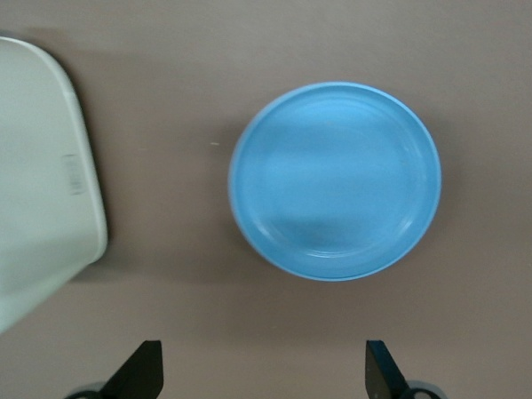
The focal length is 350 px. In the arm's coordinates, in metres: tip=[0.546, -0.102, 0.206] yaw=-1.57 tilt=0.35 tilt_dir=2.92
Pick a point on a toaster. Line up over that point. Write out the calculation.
Toaster: at (40, 187)
Going straight down, the gripper lands at: (291, 193)
Gap right in the image: about -0.204 m
Gap up in the image: about 0.034 m
Image right, in the arm's axes = (cos(yaw), sin(yaw)) = (cos(-1.57), sin(-1.57)) = (0.001, -1.000)
Image up, in the arm's axes = (-sin(yaw), cos(yaw)) = (1.000, 0.001)
Move = gap right * image right + gap up * image up = -0.204 * (0.001, -1.000) + 0.034 * (1.000, 0.001) = (0.034, 0.204) m
Target = tip + move = (0.546, -0.102) + (0.034, 0.204) = (0.580, 0.102) m
Length of the move = sqrt(0.034^2 + 0.204^2) = 0.207 m
Lined up before moving (within 0.02 m)? 0.207 >= 0.02, so no
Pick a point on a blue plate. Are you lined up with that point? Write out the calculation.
Blue plate: at (336, 180)
Going straight down, the gripper lands at: (291, 193)
Gap right in the image: about 0.044 m
Gap up in the image: about 0.013 m
Image right, in the arm's axes = (cos(yaw), sin(yaw)) = (cos(-1.57), sin(-1.57)) = (0.001, -1.000)
Image up, in the arm's axes = (-sin(yaw), cos(yaw)) = (1.000, 0.001)
Move = gap right * image right + gap up * image up = 0.044 * (0.001, -1.000) + 0.013 * (1.000, 0.001) = (0.013, -0.044) m
Target = tip + move = (0.546, -0.102) + (0.013, -0.044) = (0.559, -0.146) m
Length of the move = sqrt(0.013^2 + (-0.044)^2) = 0.046 m
Lined up (within 0.02 m)? 0.046 >= 0.02, so no
